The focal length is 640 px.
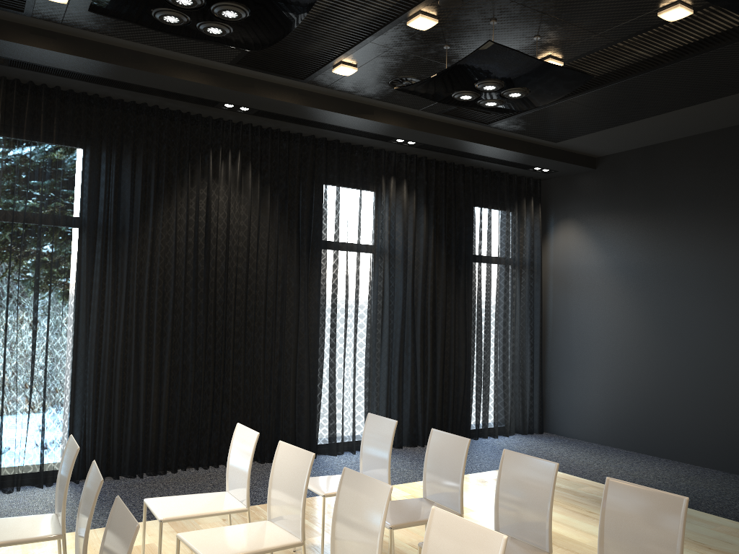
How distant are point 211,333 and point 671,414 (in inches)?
203

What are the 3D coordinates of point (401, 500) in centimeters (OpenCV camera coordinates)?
(19, 132, 376)

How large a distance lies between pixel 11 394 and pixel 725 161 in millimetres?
7327

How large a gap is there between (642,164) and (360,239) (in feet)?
11.7

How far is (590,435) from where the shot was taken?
8.17 metres

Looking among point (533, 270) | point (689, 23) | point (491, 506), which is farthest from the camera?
point (533, 270)

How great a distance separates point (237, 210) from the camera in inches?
252

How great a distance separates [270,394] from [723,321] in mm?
4840

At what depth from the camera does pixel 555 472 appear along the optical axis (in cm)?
305

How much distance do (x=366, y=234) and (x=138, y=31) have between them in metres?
3.25

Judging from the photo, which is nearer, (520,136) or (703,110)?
(703,110)

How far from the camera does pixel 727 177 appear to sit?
6.87 metres

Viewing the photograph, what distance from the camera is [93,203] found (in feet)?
18.8

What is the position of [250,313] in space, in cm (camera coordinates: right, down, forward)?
(-122, 37, 651)

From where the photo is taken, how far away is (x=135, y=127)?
5994 millimetres

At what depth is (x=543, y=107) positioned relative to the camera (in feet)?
21.0

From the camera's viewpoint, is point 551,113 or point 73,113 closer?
point 73,113

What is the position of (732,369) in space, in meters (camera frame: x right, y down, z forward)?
(3.81, 0.97, 6.71)

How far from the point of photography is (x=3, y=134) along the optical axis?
5.39 metres

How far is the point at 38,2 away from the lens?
4.46m

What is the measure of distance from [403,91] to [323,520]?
323 cm

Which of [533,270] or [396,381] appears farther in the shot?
[533,270]

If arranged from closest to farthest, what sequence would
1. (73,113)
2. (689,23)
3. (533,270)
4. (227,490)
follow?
(227,490) < (689,23) < (73,113) < (533,270)
